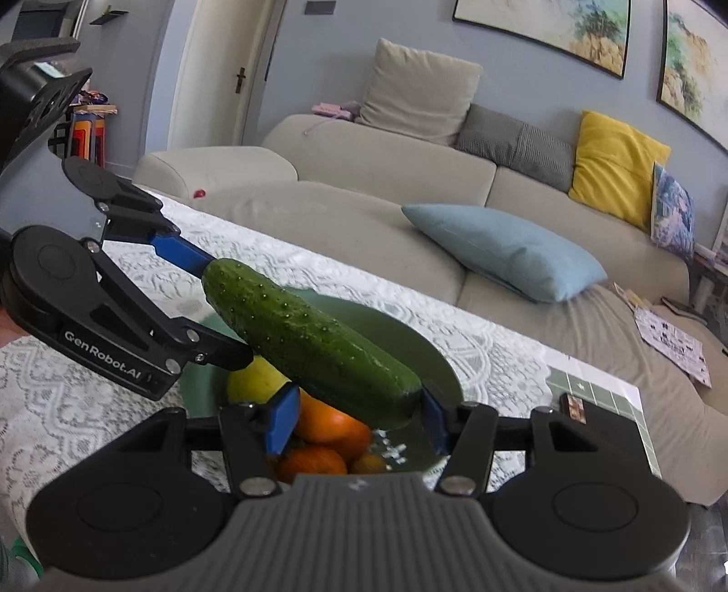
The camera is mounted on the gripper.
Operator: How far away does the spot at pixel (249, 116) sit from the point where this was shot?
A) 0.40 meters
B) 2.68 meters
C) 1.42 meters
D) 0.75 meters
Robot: B
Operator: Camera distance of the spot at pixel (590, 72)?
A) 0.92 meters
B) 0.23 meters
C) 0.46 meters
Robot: A
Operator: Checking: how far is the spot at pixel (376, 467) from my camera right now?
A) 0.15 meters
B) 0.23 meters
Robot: B
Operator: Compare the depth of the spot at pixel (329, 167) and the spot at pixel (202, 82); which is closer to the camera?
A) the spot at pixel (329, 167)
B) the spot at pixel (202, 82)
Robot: A
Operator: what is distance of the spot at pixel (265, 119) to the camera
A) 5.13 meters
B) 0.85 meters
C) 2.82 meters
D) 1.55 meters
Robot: D
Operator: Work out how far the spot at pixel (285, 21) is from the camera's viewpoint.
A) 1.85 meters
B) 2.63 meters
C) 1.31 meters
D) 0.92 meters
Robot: C
